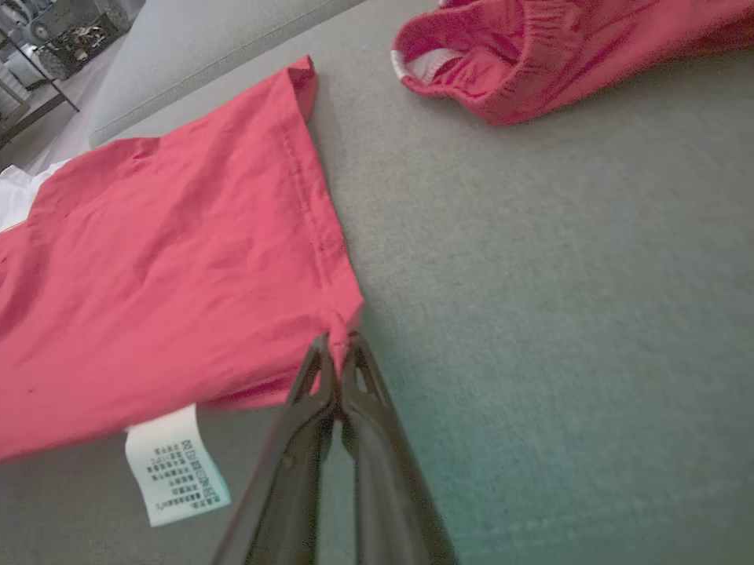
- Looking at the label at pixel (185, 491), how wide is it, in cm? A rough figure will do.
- 2 centimeters.
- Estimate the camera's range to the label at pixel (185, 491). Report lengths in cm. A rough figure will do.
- 12 centimeters.
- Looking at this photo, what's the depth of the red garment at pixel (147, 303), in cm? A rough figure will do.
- 22 centimeters.
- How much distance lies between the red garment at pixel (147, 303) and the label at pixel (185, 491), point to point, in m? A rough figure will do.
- 0.13 meters.
